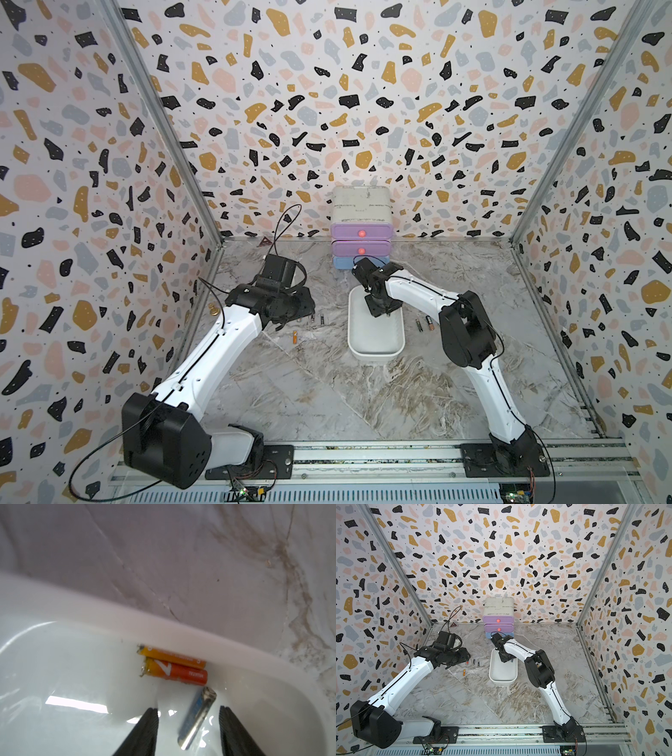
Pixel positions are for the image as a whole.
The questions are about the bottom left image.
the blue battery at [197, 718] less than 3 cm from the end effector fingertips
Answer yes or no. Yes
